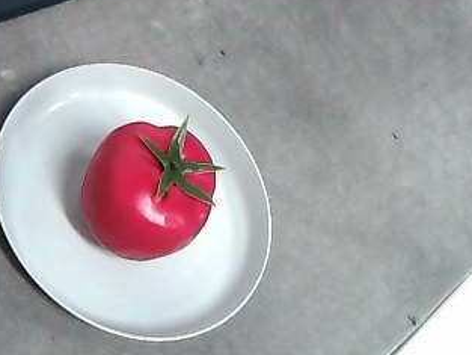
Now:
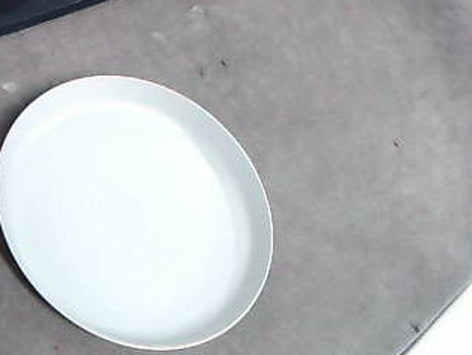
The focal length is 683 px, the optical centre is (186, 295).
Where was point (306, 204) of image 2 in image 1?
[305, 195]
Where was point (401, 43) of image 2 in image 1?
[402, 34]
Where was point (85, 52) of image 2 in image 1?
[83, 39]
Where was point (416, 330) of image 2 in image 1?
[414, 322]
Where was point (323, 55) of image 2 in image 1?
[323, 45]
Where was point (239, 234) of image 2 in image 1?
[237, 225]
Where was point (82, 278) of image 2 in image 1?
[79, 268]
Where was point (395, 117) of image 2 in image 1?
[395, 108]
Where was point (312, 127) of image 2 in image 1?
[312, 118]
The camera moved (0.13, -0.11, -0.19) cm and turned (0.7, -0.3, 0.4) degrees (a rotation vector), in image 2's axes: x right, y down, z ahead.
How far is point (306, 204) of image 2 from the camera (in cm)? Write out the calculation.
In image 1: (305, 195)
Lens distortion: small
Without the rotation = (305, 195) rotated by (-0.7, 0.3, -0.4) degrees = (308, 203)
Shift in x = 308 - 306 = 2 px, too small to triangulate
Estimated depth ≈ 51.7 cm
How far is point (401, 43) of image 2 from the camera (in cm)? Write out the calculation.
In image 1: (402, 34)
Lens distortion: small
Without the rotation = (402, 34) rotated by (-0.7, 0.3, -0.4) degrees = (403, 42)
Shift in x = 403 - 401 = 2 px, too small to triangulate
Estimated depth ≈ 62.8 cm
